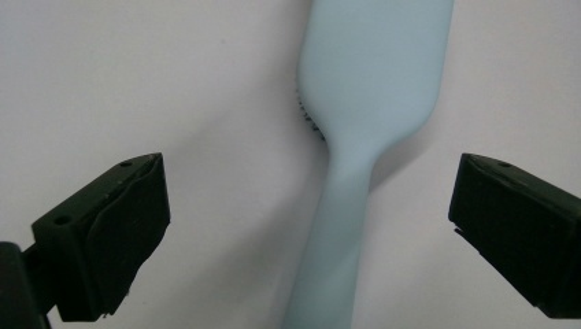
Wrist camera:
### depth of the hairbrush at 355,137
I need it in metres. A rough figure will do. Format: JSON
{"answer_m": 0.14}

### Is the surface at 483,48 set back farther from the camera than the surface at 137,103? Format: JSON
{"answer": true}

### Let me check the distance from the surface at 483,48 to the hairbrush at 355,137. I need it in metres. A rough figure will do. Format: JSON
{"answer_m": 0.13}

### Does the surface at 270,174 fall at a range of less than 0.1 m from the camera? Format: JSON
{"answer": false}

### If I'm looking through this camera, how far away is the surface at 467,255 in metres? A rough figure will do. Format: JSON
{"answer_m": 0.16}

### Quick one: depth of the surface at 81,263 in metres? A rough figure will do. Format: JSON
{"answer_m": 0.06}

